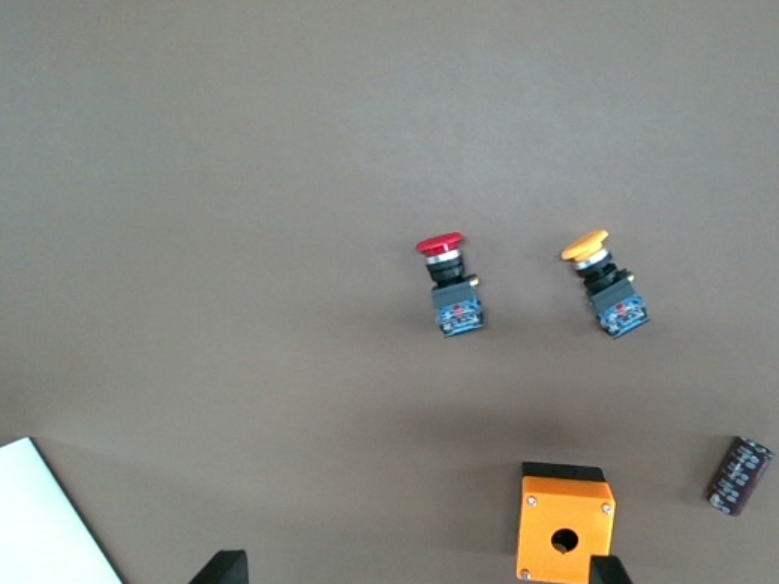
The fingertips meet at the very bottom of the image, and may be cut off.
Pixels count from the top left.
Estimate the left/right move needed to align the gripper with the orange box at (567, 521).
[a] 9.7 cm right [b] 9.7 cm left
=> [a] 9.7 cm right
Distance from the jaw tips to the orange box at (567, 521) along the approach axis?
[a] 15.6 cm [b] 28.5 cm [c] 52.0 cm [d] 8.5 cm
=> [b] 28.5 cm
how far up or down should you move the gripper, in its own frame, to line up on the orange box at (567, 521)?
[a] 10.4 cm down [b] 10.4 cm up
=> [a] 10.4 cm down
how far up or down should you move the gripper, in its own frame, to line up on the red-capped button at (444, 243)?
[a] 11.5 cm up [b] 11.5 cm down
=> [a] 11.5 cm up
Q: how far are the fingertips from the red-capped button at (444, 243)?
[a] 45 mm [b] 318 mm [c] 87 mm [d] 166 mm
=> [b] 318 mm
